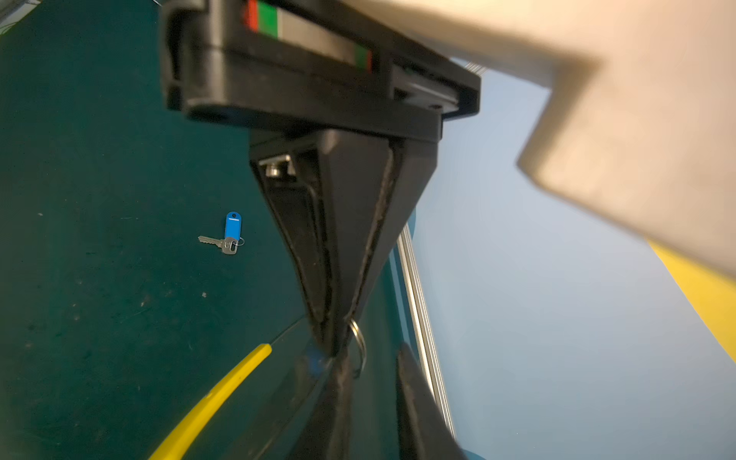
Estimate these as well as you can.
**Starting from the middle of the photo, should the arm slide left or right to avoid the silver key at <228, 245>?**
right

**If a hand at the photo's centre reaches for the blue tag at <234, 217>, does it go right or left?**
left

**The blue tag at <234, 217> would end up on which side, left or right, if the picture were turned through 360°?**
left

